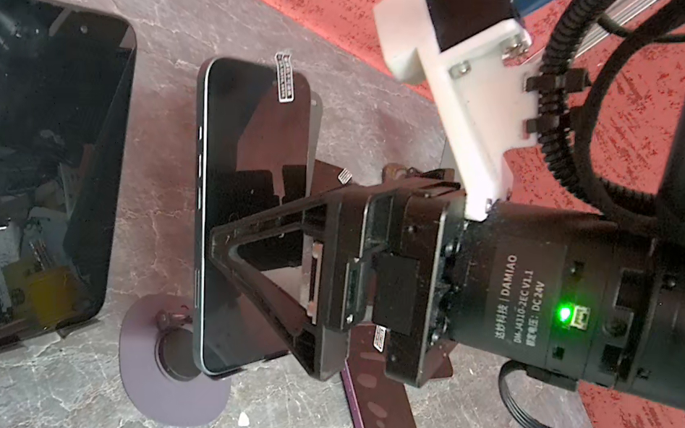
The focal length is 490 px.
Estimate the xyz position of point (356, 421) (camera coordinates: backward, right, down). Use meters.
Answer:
(-0.390, 0.008, 0.156)

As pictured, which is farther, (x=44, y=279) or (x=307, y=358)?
(x=44, y=279)

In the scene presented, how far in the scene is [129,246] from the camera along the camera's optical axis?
12.23 inches

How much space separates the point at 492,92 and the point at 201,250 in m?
0.136

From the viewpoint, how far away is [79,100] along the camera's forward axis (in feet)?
0.651

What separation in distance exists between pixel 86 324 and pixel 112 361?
0.112 ft

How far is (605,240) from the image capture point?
0.185 metres

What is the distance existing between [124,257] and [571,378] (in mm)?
252

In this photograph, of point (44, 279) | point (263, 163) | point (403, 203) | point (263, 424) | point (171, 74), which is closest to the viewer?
point (403, 203)

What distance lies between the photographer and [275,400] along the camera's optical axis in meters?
0.343

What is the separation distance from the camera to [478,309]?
193 millimetres

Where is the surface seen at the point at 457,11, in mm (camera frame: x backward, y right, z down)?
(-195, 38, -67)

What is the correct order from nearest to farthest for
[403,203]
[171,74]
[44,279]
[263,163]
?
1. [403,203]
2. [44,279]
3. [263,163]
4. [171,74]

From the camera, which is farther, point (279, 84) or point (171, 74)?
point (171, 74)

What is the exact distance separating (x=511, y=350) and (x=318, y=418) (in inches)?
8.42

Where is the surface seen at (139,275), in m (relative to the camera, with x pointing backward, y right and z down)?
(-0.305, -0.137, 0.038)

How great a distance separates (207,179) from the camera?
0.735 ft

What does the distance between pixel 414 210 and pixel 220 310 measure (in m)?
0.114

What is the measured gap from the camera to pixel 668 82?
83.9 cm

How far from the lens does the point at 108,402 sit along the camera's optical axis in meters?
0.250

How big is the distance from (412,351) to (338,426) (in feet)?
0.749

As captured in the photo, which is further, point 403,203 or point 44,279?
point 44,279

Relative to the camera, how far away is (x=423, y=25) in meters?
0.200
